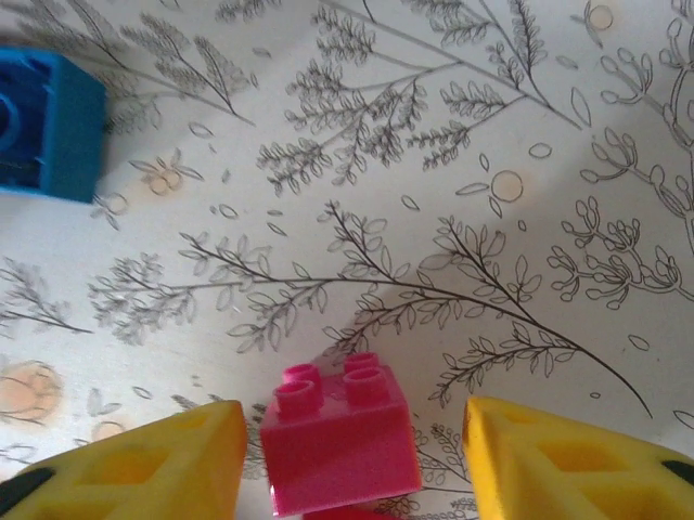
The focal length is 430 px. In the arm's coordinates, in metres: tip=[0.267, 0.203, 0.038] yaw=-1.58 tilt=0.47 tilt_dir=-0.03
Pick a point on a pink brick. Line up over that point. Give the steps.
Pink brick: pixel (342, 439)
Where the gripper would land: (355, 420)
Offset right in the image ≈ -0.003 m
Offset up in the image ≈ -0.001 m
Image right, in the arm's axes = (cos(yaw), sin(yaw)) = (cos(-1.58), sin(-1.58)) = (-0.009, -1.000)
Image up, in the arm's axes = (-sin(yaw), cos(yaw)) = (1.000, -0.009)
Move = offset right × image right + offset up × image up = -0.003 × (-0.009, -1.000) + (-0.001) × (1.000, -0.009) = (-0.001, 0.003) m
Goal = tip + move = (0.267, 0.203) + (-0.001, 0.003) = (0.266, 0.206) m
Length of the move = √((-0.001)² + 0.003²) = 0.003 m
Already lined up (within 0.02 m)? 0.003 < 0.02, so yes
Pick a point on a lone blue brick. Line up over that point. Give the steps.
Lone blue brick: pixel (43, 125)
Where the gripper would land: (355, 420)
Offset right in the image ≈ -0.072 m
Offset up in the image ≈ 0.068 m
Image right, in the arm's axes = (cos(yaw), sin(yaw)) = (cos(-1.58), sin(-1.58)) = (-0.009, -1.000)
Image up, in the arm's axes = (-sin(yaw), cos(yaw)) = (1.000, -0.009)
Move = offset right × image right + offset up × image up = -0.072 × (-0.009, -1.000) + 0.068 × (1.000, -0.009) = (0.069, 0.071) m
Goal = tip + move = (0.267, 0.203) + (0.069, 0.071) = (0.336, 0.274) m
Length of the move = √(0.069² + 0.071²) = 0.099 m
Already lined up (within 0.02 m)? 0.099 ≥ 0.02, so no
